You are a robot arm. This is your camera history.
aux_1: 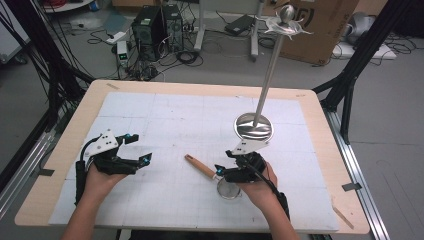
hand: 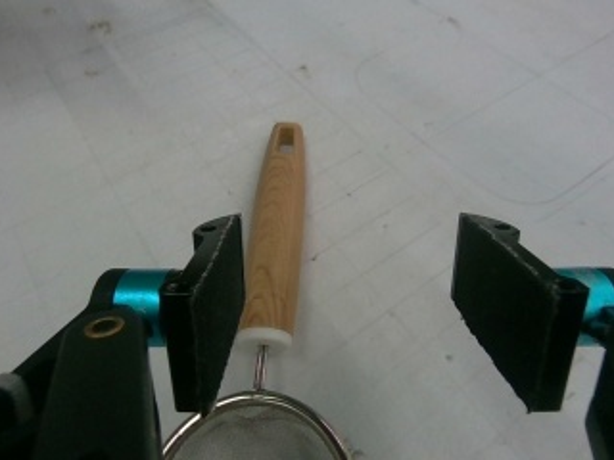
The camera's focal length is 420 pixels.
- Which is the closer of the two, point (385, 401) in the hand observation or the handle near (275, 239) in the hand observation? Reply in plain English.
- Point (385, 401) in the hand observation is in front.
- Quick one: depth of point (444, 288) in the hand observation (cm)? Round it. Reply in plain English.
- Roughly 18 cm from the viewpoint.
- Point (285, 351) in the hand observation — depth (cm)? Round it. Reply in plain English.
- Approximately 16 cm.
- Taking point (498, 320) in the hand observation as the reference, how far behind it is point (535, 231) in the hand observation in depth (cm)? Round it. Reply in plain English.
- Something like 11 cm.
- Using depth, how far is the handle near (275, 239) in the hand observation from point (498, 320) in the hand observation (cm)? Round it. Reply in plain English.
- Looks like 11 cm.
